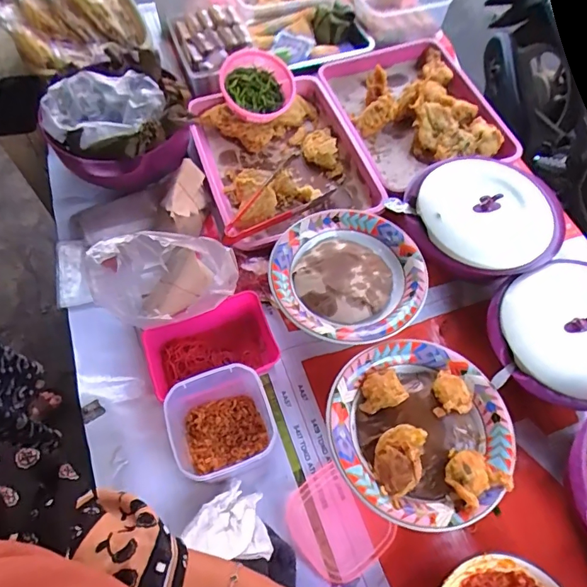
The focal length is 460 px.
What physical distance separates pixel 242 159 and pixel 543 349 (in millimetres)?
581

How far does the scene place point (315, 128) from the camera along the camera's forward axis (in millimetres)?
870

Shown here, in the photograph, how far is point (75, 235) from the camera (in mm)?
754

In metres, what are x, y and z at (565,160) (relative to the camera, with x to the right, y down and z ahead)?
(0.733, -0.357, 1.233)

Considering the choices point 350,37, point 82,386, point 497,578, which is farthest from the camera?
point 350,37

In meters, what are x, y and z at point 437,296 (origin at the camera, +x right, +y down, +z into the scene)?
(0.224, 0.005, 0.711)

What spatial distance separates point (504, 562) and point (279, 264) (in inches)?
17.90

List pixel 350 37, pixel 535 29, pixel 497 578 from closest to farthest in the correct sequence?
pixel 497 578 < pixel 350 37 < pixel 535 29

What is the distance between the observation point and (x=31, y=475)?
13.98 inches

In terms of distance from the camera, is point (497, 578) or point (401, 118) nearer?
point (497, 578)

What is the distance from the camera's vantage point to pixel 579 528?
1.858 feet

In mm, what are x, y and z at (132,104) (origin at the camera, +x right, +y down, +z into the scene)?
(-241, -284, 685)

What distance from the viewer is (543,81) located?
1427 millimetres

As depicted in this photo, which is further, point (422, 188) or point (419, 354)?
point (422, 188)

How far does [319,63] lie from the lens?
0.914 metres

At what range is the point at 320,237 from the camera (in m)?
0.687

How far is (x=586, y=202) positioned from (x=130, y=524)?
1.343 m

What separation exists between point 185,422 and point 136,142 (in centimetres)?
40.9

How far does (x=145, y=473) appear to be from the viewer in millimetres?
582

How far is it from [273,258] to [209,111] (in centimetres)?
36.5

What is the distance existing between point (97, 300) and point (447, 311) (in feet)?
1.638

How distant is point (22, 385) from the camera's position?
100.9 cm

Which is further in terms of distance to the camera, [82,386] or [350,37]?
[350,37]
